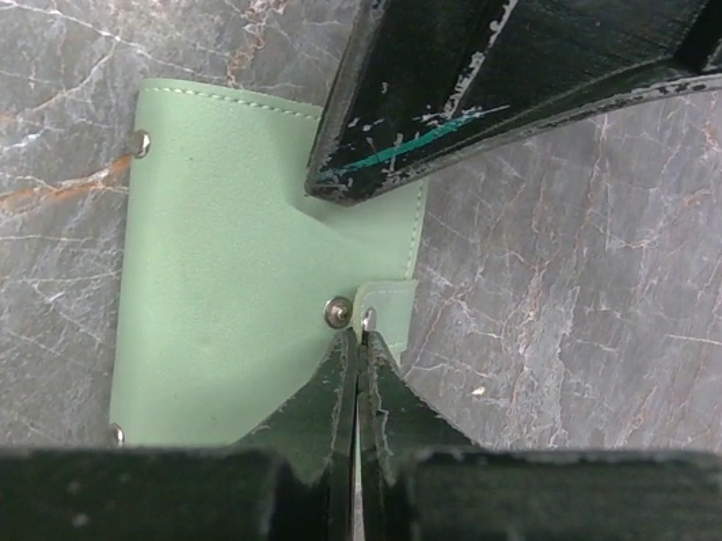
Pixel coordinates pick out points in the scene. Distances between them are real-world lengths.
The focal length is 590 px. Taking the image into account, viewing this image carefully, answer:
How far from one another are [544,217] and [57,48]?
0.166 m

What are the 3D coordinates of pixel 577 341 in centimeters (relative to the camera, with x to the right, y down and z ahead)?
(8.8, 2.9, 23.9)

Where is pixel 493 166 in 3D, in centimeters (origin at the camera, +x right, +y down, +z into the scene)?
(4.6, -3.6, 20.5)

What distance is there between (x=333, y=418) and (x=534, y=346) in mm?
156

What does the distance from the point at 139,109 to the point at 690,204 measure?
0.235m

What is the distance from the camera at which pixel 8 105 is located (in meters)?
0.135

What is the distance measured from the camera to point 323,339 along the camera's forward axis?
6.30 inches

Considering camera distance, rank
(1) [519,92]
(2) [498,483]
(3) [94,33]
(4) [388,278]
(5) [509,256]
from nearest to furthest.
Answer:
1. (2) [498,483]
2. (1) [519,92]
3. (3) [94,33]
4. (4) [388,278]
5. (5) [509,256]

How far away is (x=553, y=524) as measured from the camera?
0.031 m

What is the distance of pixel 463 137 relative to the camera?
4.97 inches

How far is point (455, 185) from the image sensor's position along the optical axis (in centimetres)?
19.8

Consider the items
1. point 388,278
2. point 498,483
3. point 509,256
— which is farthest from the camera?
point 509,256

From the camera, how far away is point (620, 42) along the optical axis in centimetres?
11.1

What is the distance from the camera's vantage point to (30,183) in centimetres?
13.9

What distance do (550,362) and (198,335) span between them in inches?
5.74

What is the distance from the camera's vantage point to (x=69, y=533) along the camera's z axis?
0.101ft

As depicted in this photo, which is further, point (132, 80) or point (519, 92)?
point (132, 80)

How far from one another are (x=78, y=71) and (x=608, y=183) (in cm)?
19.3

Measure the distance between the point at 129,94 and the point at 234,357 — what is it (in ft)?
0.233

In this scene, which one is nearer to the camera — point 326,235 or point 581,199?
point 326,235

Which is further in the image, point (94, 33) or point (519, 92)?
point (94, 33)

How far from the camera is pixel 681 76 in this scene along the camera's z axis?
0.351 feet

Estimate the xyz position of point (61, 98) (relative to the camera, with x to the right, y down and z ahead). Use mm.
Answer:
(-71, -41, 140)
